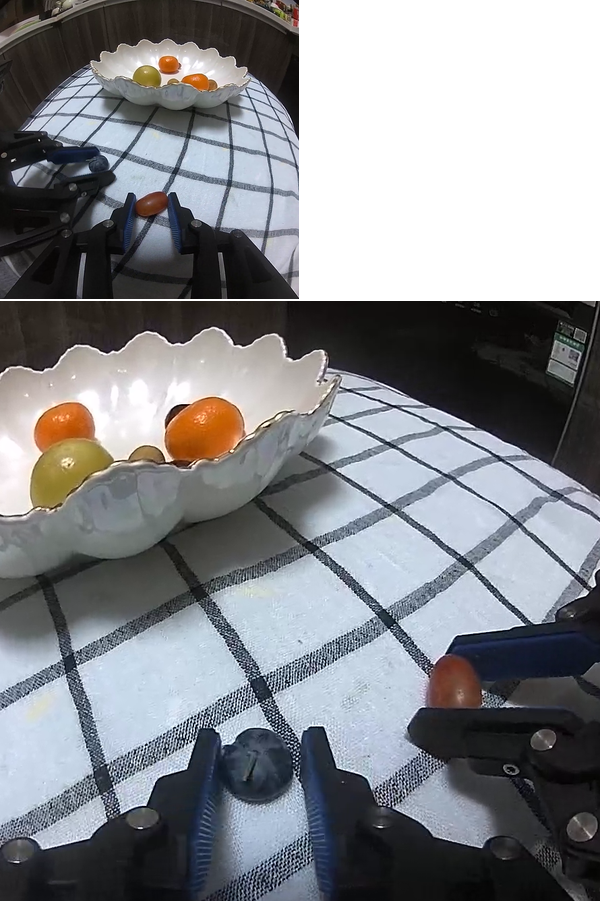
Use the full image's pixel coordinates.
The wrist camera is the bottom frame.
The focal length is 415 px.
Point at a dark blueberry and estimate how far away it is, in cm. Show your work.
Position in the image: (257, 760)
Opposite edges: (225, 786), (288, 747)
Size in the image = √((288 - 225)² + (786 - 747)²) = 74 px
True size ≈ 2.2 cm
Depth = focal length · true size / size in the image = 415 · 2.2 / 74 = 12.3 cm
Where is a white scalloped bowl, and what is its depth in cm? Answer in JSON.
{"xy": [103, 513], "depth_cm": 12.6}
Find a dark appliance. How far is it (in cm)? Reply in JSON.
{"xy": [441, 311], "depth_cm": 43.2}
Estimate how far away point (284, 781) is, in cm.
11.8
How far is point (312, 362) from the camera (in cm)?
21.3
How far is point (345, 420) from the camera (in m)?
0.289
